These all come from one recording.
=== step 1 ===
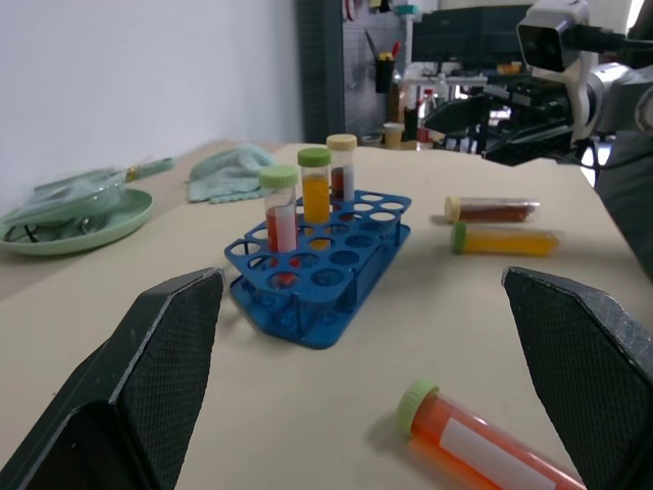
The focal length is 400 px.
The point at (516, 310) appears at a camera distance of 95 mm.
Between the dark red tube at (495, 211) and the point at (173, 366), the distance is 501 mm.
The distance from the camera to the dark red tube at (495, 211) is 506 mm.
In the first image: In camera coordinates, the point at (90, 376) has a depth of 60 mm.
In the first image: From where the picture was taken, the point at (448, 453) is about 220 mm away.
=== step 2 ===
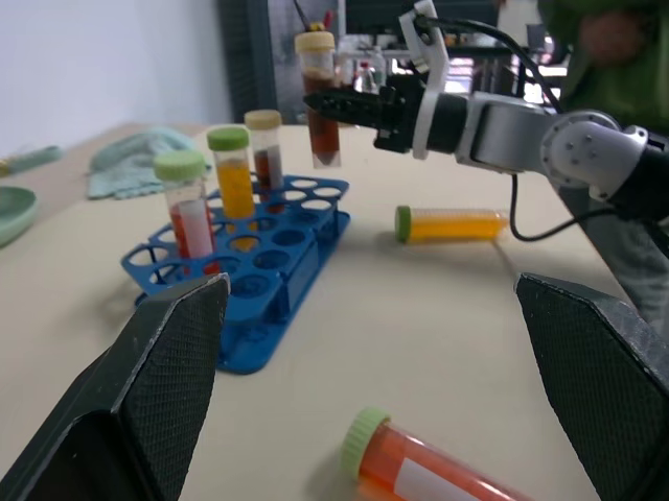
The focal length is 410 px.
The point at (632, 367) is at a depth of 63 mm.
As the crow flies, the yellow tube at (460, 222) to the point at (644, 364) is 356 mm.
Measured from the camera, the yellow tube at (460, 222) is 405 mm away.
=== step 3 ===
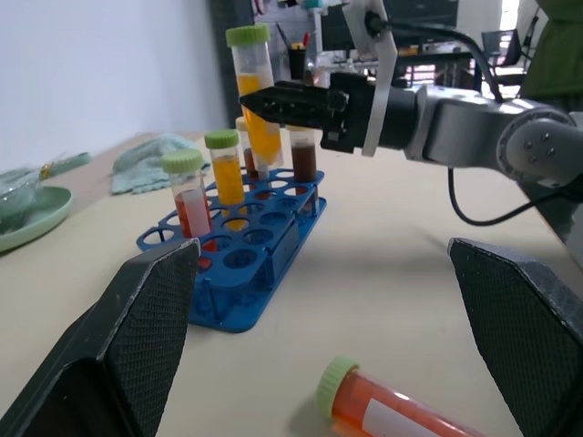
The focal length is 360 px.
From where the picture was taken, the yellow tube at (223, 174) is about 367 mm away.
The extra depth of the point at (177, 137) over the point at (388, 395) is 470 mm.
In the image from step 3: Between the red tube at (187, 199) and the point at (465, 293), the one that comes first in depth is the point at (465, 293).
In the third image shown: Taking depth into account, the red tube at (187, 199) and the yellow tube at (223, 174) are 70 mm apart.
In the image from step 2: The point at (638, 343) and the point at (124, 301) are 349 mm apart.
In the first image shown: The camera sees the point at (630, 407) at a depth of 62 mm.
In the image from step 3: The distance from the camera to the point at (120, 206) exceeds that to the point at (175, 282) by 439 mm.
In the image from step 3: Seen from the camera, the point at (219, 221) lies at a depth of 349 mm.
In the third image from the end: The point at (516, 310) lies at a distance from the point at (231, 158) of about 649 mm.
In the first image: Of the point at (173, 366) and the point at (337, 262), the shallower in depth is the point at (173, 366).
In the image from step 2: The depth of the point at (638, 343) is 64 mm.
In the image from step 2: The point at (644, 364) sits 61 mm from the camera.
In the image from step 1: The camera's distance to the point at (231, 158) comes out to 686 mm.
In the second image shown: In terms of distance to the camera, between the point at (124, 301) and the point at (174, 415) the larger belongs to the point at (124, 301).
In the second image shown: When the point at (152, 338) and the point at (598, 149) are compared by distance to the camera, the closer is the point at (152, 338).
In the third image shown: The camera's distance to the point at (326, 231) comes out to 402 mm.
